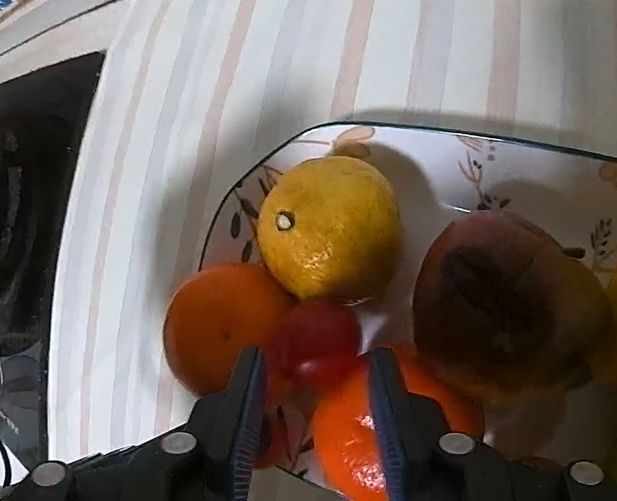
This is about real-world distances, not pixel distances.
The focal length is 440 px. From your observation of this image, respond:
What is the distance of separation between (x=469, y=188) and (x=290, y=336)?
0.09 meters

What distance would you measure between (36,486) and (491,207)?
0.574ft

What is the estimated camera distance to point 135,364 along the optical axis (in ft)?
0.88

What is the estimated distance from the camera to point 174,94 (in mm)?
270

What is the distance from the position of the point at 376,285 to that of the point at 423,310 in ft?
0.11

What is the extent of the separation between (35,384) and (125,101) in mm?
258

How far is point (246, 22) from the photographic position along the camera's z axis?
0.25 m

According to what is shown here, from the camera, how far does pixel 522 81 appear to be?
0.566 feet

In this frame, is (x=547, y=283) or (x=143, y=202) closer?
(x=547, y=283)

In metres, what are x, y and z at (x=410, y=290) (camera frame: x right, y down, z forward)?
(0.043, 0.017, 0.184)

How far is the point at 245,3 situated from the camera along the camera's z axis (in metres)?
0.25

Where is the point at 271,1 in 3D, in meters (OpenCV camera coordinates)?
(-0.024, -0.154, 0.240)

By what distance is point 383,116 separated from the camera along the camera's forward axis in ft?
0.67

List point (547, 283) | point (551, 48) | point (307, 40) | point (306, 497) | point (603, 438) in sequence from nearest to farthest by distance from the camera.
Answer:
point (547, 283) < point (603, 438) < point (551, 48) < point (306, 497) < point (307, 40)

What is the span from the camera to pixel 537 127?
0.554 ft

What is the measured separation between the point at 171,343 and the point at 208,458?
0.11m

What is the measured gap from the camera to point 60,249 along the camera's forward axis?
317 millimetres

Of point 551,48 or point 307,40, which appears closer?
point 551,48

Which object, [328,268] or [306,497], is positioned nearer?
[328,268]

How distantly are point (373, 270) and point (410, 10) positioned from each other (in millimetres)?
143

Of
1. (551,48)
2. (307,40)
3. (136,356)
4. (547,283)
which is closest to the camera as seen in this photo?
(547,283)

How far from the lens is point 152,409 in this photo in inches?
10.17

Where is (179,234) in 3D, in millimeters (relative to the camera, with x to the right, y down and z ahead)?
(-78, -10, 255)
